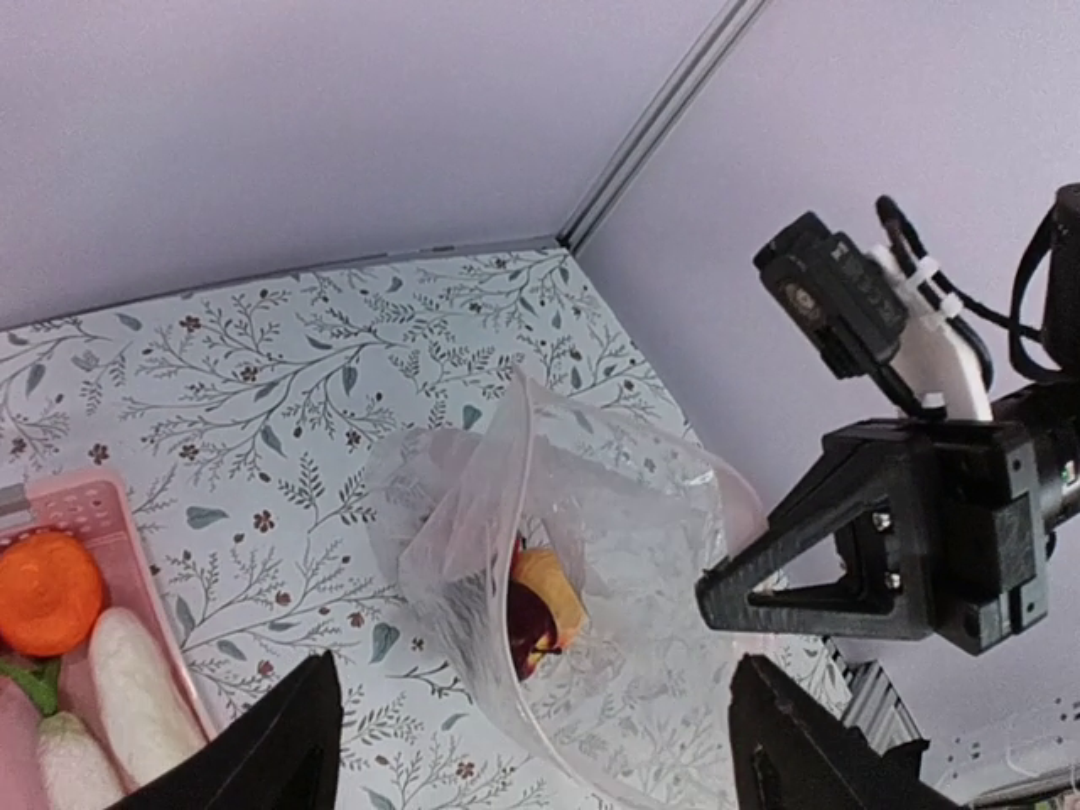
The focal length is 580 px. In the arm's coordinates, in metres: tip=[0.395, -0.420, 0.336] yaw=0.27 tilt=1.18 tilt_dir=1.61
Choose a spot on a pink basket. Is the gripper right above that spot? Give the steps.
Pink basket: pixel (85, 505)
Where the gripper would land: (305, 740)
Error right in the image ≈ -0.174 m
Error up in the image ≈ 0.102 m
Image right, in the arm's axes = (cos(yaw), sin(yaw)) = (cos(0.27), sin(0.27)) = (0.964, 0.267)
Image up, in the arm's axes = (-sin(yaw), cos(yaw)) = (-0.267, 0.964)
Move = error right × image right + error up × image up = -0.174 × (0.964, 0.267) + 0.102 × (-0.267, 0.964) = (-0.195, 0.052) m
Goal = tip + move = (0.395, -0.420) + (-0.195, 0.052) = (0.200, -0.368) m
Distance to move = √((-0.195)² + 0.052²) = 0.202 m
Lined up (within 0.02 m)? 0.202 ≥ 0.02, so no
